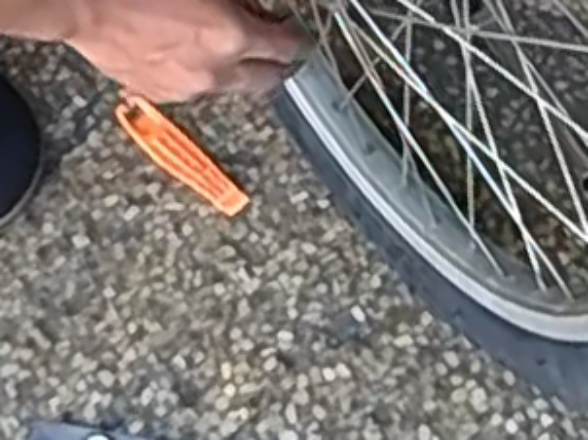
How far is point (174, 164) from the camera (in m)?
0.75
